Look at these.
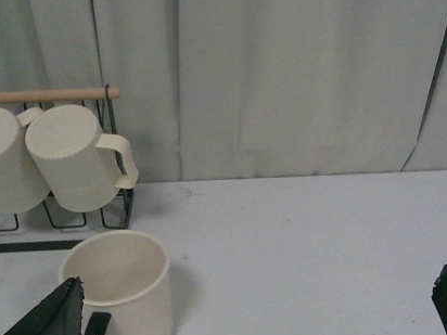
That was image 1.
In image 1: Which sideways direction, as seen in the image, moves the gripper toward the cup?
left

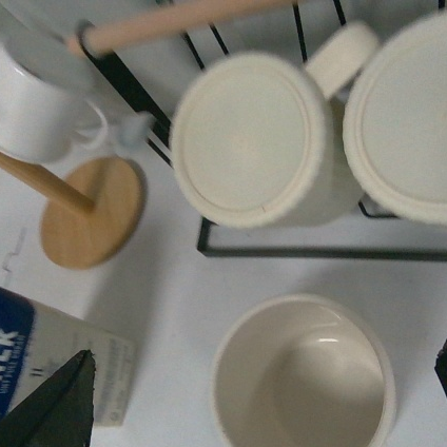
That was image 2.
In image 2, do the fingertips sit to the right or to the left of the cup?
left

